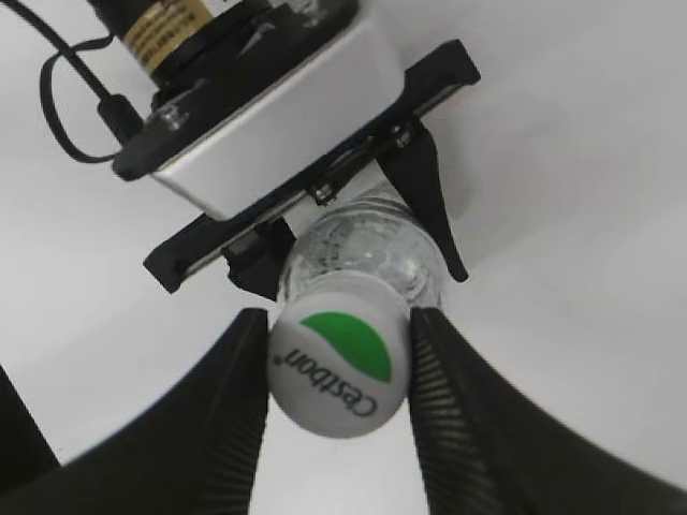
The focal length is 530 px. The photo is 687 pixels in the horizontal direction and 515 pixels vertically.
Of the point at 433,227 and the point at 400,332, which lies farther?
the point at 433,227

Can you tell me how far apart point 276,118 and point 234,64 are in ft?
0.069

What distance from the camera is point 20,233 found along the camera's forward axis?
0.311m

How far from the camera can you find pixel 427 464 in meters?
0.104

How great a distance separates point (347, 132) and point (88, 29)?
22.4 centimetres

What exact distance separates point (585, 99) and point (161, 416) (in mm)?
270

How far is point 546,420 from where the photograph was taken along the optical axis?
77 mm

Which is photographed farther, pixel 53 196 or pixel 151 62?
pixel 53 196

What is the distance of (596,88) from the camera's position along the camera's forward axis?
276 mm

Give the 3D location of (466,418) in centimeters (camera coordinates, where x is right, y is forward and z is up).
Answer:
(1.7, 7.7, -2.6)

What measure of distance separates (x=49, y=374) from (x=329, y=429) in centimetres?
27.3

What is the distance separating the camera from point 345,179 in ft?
0.719

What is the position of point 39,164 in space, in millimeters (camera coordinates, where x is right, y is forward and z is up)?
(-177, 307, 42)

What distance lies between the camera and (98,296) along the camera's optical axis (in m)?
0.311

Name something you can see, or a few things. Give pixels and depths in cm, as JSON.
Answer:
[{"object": "white cap", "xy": [338, 370], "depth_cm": 11.1}]

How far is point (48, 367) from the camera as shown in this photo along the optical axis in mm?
318

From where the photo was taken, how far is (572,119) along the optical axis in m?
0.279

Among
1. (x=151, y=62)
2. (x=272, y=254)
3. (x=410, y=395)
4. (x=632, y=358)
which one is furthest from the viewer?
(x=632, y=358)
